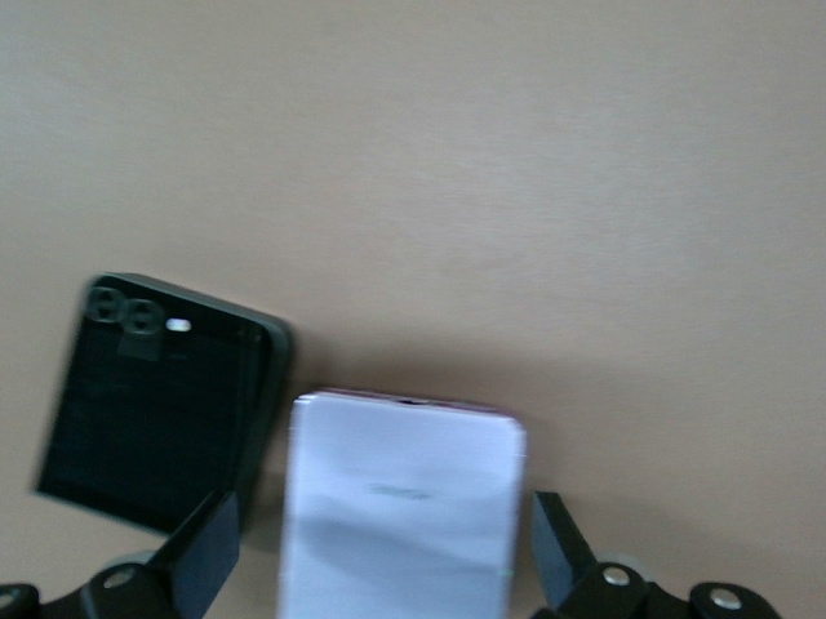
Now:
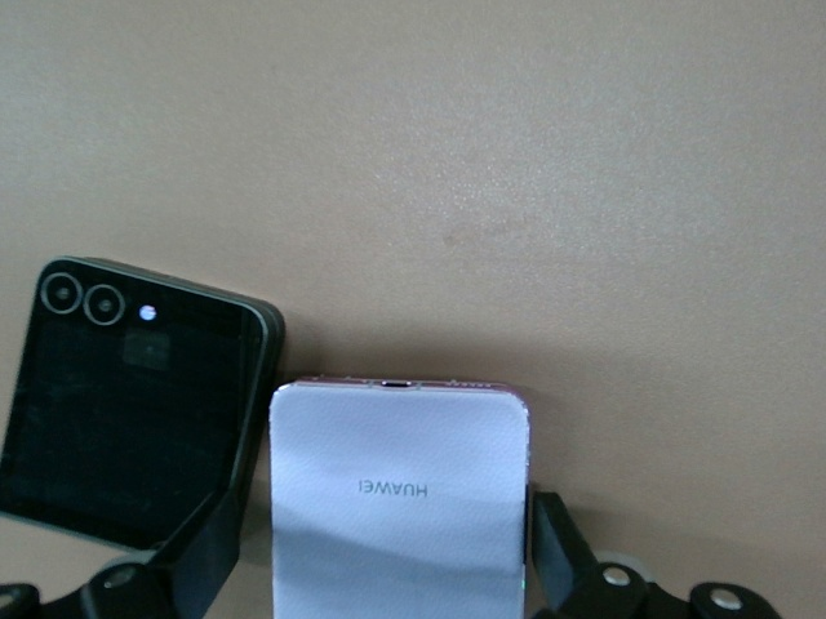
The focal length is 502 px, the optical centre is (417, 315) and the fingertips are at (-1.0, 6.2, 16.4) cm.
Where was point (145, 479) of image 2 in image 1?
[169, 469]
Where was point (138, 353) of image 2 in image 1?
[167, 360]
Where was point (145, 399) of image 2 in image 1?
[171, 399]
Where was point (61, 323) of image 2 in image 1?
[103, 330]
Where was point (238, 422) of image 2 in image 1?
[250, 423]
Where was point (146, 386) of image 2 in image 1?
[173, 388]
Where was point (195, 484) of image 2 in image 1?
[212, 475]
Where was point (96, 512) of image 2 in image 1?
[126, 497]
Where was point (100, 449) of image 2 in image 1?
[131, 442]
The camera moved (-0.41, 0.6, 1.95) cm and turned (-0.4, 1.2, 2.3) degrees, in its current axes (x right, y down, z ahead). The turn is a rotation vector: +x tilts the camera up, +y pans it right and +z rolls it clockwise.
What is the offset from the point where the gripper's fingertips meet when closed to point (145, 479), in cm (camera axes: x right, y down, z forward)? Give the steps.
Same point in image 1: (169, 469)
Lens distortion: small, but the parallax is too slight for a reliable depth
Estimated depth ~ 14.8 cm
Right of the camera = (x - centre x) * depth / focal length = (145 - 417) * 14.8 / 502 = -8.0 cm
Down from the camera = (y - centre y) * depth / focal length = (479 - 315) * 14.8 / 502 = 4.8 cm
From the fingertips = (right, down, depth) - fingertips = (-8.0, 4.8, 14.8) - (-1.0, 6.2, 16.4) = (-7.0, -1.4, -1.6) cm
Would the fingertips close on that exact spot? no
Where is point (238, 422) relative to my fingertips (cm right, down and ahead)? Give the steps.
Same point in image 1: (250, 423)
Lens distortion: small
With the camera's turn undone = (250, 423) rotated by (0.4, -1.2, -2.3) degrees = (243, 427)
Shift in x = 243 - 238 = 5 px, too small to triangulate
Estimated depth ~ 14.4 cm
Right of the camera = (x - centre x) * depth / focal length = (238 - 417) * 14.4 / 502 = -5.1 cm
Down from the camera = (y - centre y) * depth / focal length = (422 - 315) * 14.4 / 502 = 3.1 cm
From the fingertips = (right, down, depth) - fingertips = (-5.1, 3.1, 14.4) - (-1.0, 6.2, 16.4) = (-4.1, -3.1, -2.0) cm
Would the fingertips close on that exact spot? no
